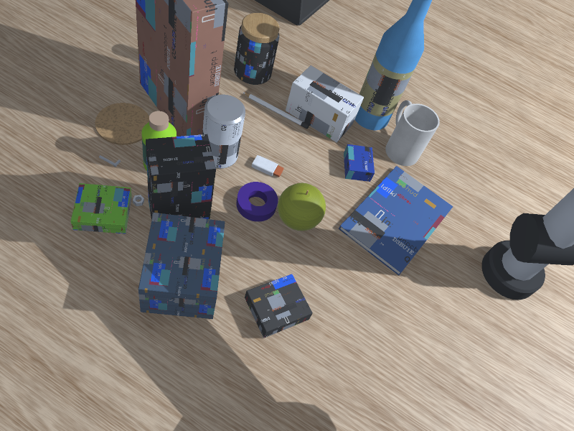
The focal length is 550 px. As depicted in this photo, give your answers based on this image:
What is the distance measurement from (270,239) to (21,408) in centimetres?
42.8

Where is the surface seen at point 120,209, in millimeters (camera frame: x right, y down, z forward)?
(-260, -10, 859)

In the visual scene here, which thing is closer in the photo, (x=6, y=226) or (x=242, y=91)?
(x=6, y=226)

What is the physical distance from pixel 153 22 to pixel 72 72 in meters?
0.254

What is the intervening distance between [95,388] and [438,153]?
2.452 ft

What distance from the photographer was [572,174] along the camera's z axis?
1125mm

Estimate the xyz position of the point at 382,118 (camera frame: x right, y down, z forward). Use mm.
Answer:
(184, -187, 1064)

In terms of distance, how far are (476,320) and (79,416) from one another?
24.20 inches

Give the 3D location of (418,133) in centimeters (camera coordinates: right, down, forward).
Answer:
(23.4, -14.6, 97.7)

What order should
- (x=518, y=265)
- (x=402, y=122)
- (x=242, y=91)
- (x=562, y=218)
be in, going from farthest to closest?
(x=242, y=91)
(x=402, y=122)
(x=518, y=265)
(x=562, y=218)

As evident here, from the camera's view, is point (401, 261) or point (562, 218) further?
point (401, 261)

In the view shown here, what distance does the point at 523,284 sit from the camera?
2.992 feet

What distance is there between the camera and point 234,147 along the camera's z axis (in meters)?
0.932

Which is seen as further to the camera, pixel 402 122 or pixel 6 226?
pixel 402 122

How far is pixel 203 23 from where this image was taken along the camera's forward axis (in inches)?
30.23

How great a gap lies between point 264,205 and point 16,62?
0.543 m

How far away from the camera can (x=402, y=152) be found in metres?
1.026

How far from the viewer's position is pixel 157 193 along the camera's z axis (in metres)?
0.783

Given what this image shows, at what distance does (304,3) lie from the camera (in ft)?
4.097

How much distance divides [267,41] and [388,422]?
67.8 centimetres

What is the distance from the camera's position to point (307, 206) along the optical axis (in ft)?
2.871

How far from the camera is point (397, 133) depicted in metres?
1.011

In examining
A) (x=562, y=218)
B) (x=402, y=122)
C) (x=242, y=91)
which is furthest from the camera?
(x=242, y=91)
